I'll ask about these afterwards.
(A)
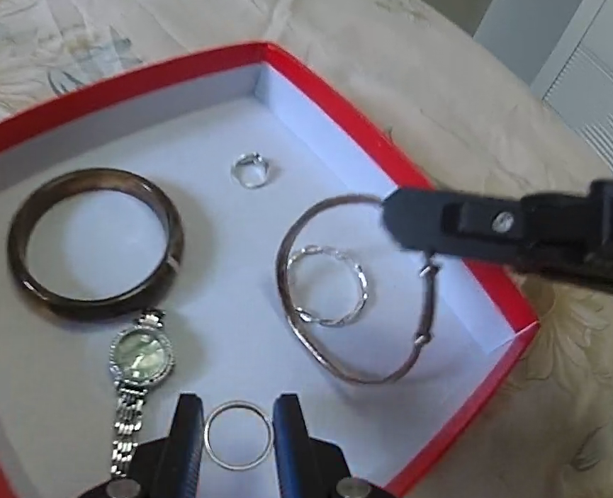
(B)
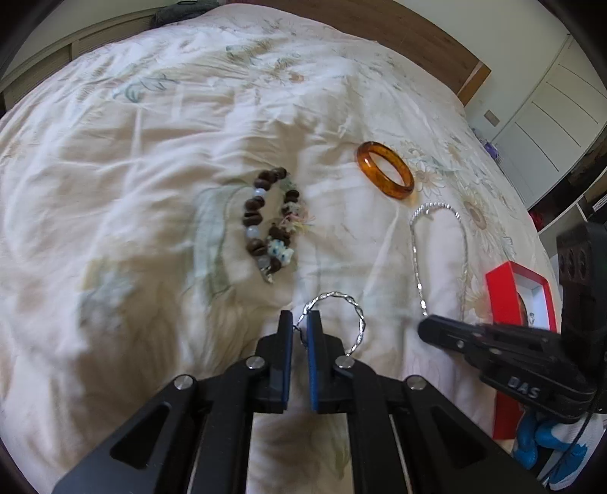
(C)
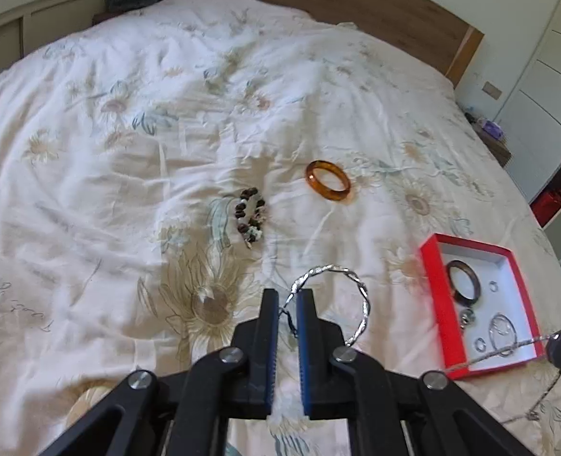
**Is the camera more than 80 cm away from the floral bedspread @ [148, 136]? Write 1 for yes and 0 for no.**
0

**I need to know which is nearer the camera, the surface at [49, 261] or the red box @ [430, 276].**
the surface at [49, 261]

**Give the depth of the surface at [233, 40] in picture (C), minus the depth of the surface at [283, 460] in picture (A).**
72.5 cm

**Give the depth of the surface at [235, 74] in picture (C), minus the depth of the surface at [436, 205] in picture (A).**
49.1 cm

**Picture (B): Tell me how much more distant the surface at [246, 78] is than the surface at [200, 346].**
about 14.0 cm

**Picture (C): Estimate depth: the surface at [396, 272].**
about 36.3 cm

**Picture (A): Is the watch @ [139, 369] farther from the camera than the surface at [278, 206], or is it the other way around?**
the surface at [278, 206]

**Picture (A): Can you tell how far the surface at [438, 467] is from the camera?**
about 15.9 cm

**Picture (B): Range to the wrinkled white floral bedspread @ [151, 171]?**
about 12.1 cm

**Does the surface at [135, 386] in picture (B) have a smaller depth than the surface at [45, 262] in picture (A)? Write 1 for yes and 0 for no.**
1

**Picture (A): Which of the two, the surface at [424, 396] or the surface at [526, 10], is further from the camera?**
the surface at [526, 10]

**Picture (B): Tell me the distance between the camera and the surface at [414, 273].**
about 17.4 cm

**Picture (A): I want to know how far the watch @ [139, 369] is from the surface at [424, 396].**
about 12.0 cm

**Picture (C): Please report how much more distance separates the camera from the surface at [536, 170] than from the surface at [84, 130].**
about 93.2 cm

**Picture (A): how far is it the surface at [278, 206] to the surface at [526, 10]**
about 178.0 cm

